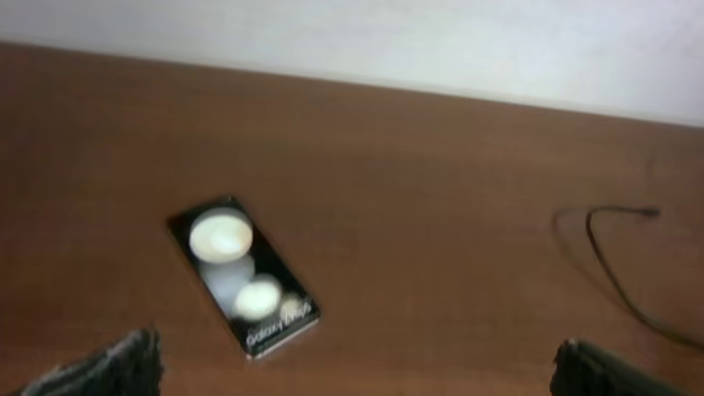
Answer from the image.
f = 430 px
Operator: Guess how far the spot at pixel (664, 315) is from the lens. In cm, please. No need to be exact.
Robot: It's roughly 41 centimetres from the lens.
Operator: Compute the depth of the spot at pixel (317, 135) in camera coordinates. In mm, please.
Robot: That's 533 millimetres.
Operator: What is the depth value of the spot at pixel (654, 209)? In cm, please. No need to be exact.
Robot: Maybe 53 centimetres.
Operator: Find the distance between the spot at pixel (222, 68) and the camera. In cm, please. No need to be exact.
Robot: Approximately 60 centimetres.
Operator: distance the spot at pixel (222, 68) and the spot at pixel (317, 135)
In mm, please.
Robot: My estimate is 187 millimetres.
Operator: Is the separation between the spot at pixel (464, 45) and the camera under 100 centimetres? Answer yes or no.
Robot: Yes.
